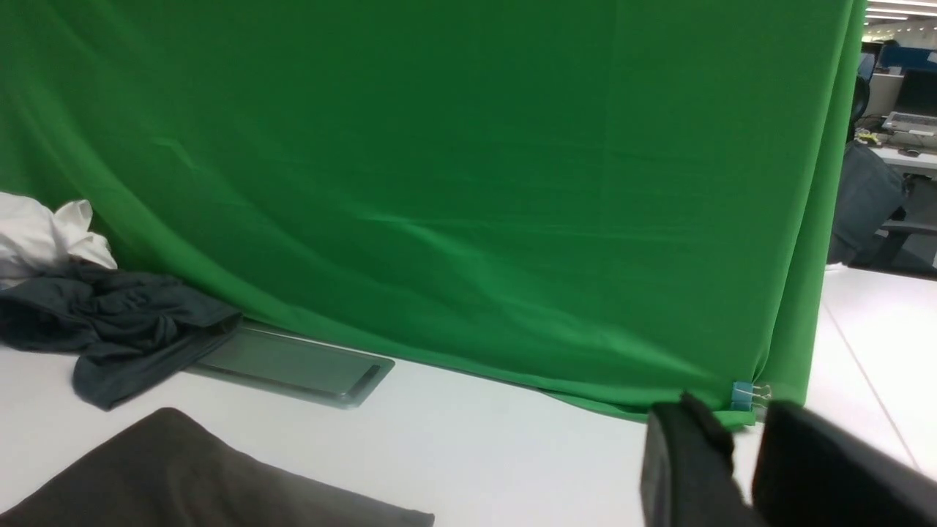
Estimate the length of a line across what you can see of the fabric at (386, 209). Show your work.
Physical size: about 77.2 cm
Endpoints: (96, 209), (832, 209)
Apparent size = 832 - 96 = 736 px
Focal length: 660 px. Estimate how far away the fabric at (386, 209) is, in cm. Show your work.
Depth = focal length * physical size / apparent size = 660 * 77.2 / 736 = 69.2 cm
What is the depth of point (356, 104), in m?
0.665
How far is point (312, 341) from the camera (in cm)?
77.3
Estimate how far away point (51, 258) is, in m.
0.711
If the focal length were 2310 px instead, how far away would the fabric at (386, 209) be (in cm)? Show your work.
Depth = focal length * physical size / apparent size = 2310 * 77.2 / 736 = 242.3 cm
